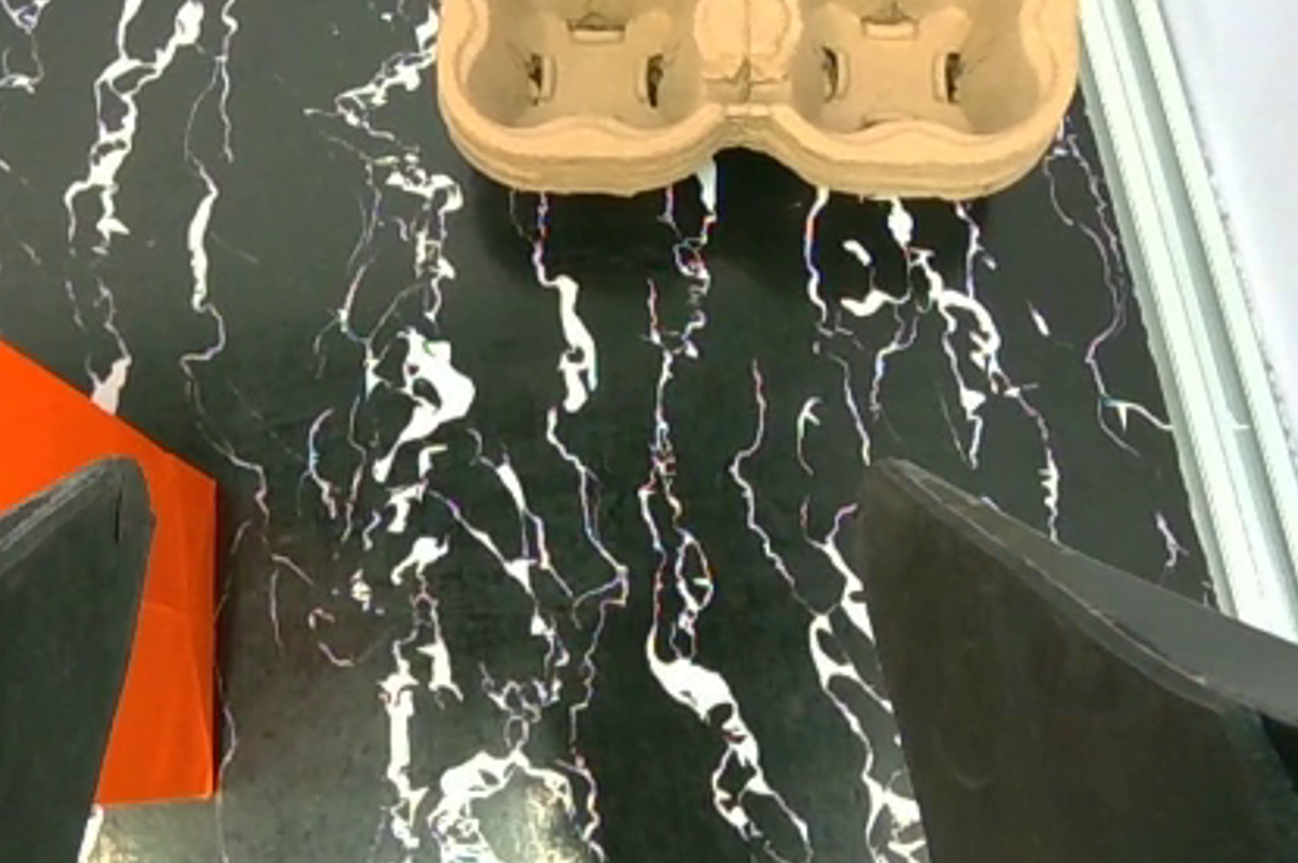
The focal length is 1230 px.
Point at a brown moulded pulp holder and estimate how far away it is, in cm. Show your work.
Pixel: (880, 42)
Edges: (439, 42), (1077, 42)
Size in pixels = 1077 - 439 = 638 px
True size ≈ 21.3 cm
Depth = focal length * true size / size in pixels = 1230 * 21.3 / 638 = 41.1 cm
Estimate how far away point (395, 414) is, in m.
0.46
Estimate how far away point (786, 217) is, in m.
0.47
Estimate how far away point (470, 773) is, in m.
0.41
